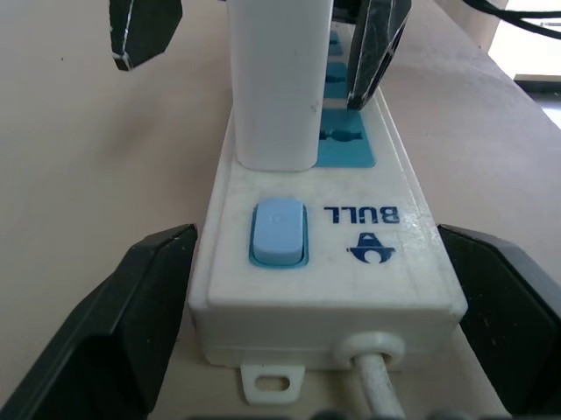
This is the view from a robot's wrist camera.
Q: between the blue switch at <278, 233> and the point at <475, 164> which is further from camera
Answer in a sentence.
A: Of the blue switch at <278, 233> and the point at <475, 164>, the one farther from the camera is the point at <475, 164>.
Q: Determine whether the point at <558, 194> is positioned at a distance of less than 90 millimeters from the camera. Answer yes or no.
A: no
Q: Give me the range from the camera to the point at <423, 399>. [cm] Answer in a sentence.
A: In this image, the depth of the point at <423, 399> is roughly 8.7 centimeters.
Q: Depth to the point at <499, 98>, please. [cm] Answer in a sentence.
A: The camera is separated from the point at <499, 98> by 20.0 centimeters.
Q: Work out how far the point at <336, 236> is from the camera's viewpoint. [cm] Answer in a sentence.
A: The depth of the point at <336, 236> is 8.3 centimeters.
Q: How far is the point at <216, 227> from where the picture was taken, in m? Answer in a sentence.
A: The depth of the point at <216, 227> is 0.086 meters.
